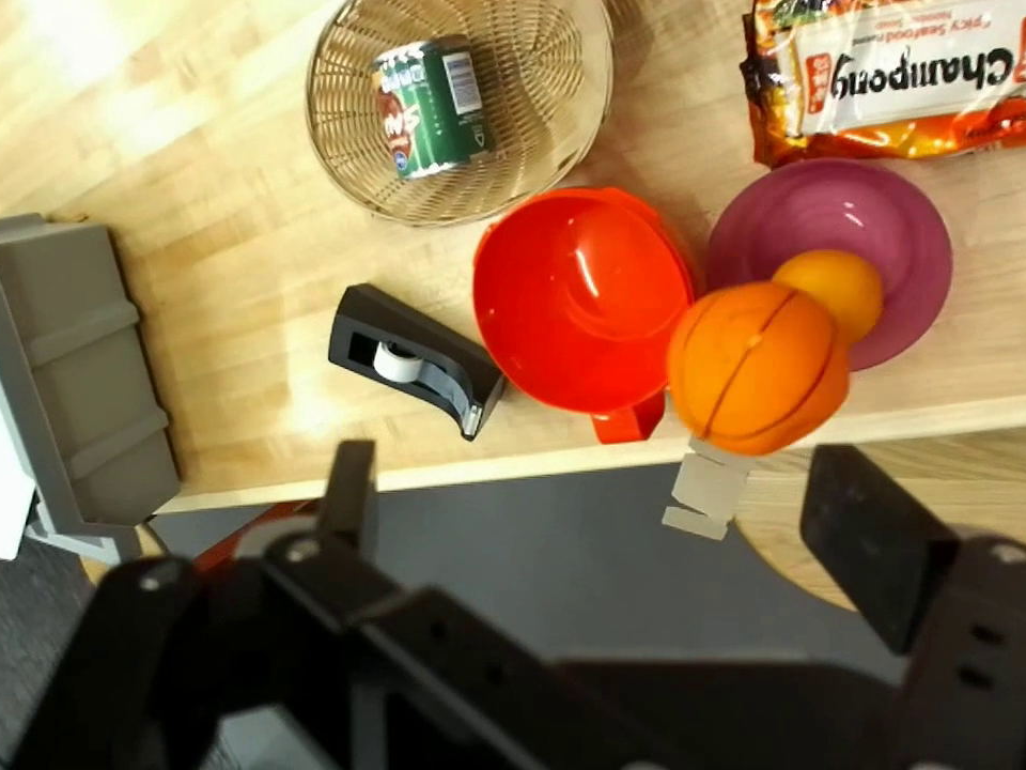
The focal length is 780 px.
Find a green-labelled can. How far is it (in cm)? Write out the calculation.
Location: (431, 105)
Endpoints: (382, 119), (480, 94)
Size in the image = √((480 - 382)² + (119 - 94)²) = 101 px
True size ≈ 6.3 cm
Distance = focal length · true size / size in the image = 780 · 6.3 / 101 = 48.7 cm
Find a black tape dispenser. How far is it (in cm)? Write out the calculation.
Location: (392, 345)
Endpoints: (397, 388), (435, 321)
Size in the image = √((435 - 397)² + (388 - 321)²) = 77 px
True size ≈ 6.0 cm
Distance = focal length · true size / size in the image = 780 · 6.0 / 77 = 60.8 cm
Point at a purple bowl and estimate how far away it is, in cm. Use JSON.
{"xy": [825, 204], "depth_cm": 43.9}
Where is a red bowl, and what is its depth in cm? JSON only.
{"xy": [583, 295], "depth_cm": 53.9}
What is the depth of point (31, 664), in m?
4.130
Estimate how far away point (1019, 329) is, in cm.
42.2
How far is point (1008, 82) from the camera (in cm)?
35.4
